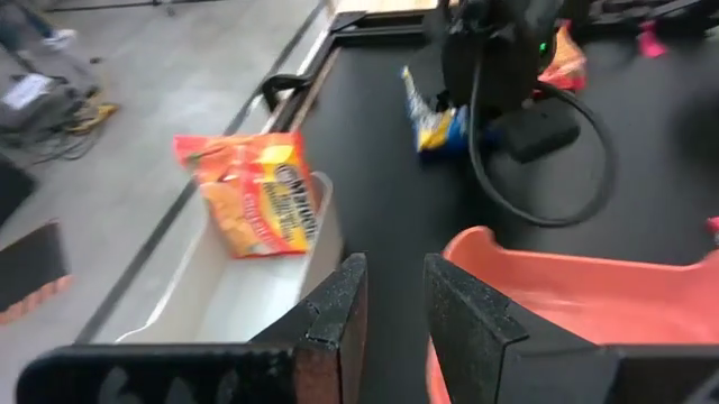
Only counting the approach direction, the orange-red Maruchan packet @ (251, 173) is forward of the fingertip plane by 21.2 cm.
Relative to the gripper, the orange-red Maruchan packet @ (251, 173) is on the left.
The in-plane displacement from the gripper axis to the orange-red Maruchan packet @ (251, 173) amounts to 10.9 cm left and 2.7 cm down.
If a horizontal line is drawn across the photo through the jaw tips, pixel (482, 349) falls below it.
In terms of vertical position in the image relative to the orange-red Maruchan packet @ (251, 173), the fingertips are further down.
